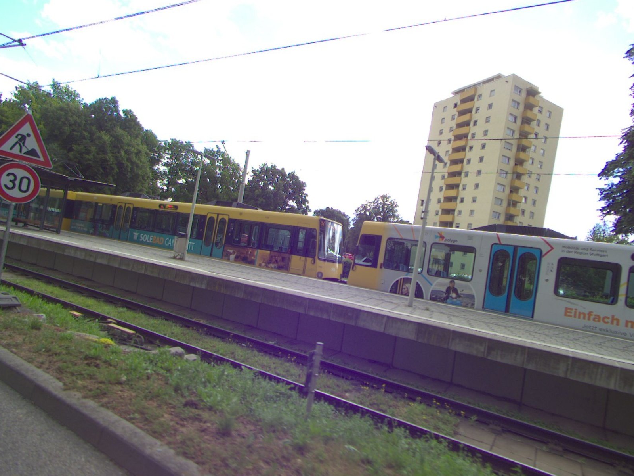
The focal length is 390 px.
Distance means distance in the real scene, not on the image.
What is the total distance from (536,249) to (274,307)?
320 inches

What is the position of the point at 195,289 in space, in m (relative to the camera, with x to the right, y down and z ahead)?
(-3.38, 1.39, 10.97)

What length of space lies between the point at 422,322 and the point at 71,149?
44.8 metres

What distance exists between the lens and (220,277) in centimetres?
976

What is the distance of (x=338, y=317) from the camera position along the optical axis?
7875 mm

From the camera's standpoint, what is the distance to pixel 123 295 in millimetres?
11837

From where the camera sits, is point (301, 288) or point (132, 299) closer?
point (301, 288)

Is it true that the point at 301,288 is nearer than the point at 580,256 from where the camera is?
Yes

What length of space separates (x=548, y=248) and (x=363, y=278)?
6.21 meters

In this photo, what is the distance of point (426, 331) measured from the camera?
6.95 metres

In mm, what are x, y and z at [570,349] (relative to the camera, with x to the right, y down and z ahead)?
(4328, 1828, 6484)

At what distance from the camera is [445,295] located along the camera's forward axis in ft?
42.6

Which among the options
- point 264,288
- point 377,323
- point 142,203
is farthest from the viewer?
point 142,203

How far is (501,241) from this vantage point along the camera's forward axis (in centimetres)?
1225

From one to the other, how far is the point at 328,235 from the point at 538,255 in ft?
30.7

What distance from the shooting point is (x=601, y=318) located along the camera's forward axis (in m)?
10.6

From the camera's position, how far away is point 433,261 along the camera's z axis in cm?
1428

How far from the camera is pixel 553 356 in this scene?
5928 mm

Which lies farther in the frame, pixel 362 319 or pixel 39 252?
pixel 39 252

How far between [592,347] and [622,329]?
3.98 m

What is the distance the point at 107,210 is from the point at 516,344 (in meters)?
26.9

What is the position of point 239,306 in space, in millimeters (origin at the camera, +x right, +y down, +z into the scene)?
(-1986, 1696, 10139)

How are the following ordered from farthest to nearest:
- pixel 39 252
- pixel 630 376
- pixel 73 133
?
pixel 73 133, pixel 39 252, pixel 630 376
